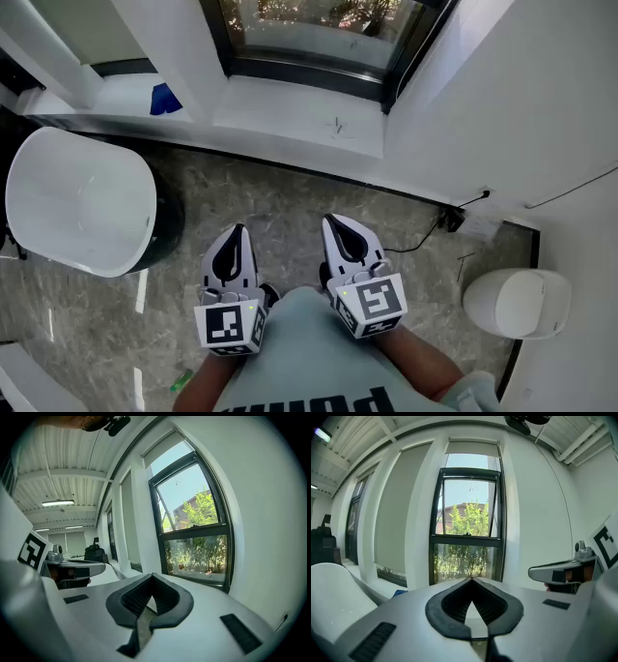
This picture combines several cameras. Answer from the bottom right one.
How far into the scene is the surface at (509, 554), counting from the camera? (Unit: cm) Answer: 68.2 centimeters
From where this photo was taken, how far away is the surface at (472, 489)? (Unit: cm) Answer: 93.5 centimeters
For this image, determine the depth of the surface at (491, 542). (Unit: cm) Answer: 81.3 centimeters
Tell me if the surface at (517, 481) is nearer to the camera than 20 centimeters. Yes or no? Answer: No
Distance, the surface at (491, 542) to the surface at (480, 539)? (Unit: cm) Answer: 11.4 centimeters
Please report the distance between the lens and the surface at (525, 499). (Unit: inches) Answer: 20.0 inches
